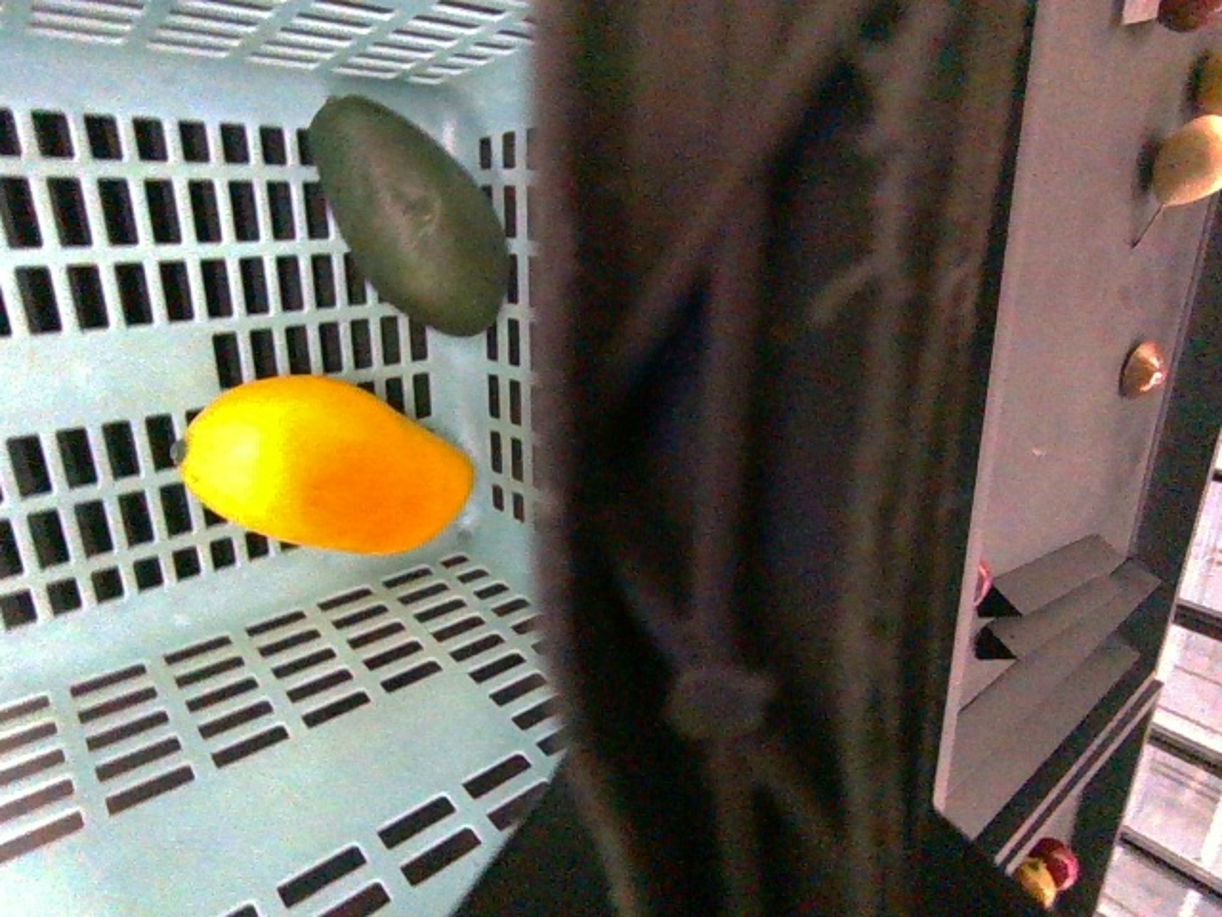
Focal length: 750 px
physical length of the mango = 106 mm
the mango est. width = 63 mm
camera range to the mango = 265 mm
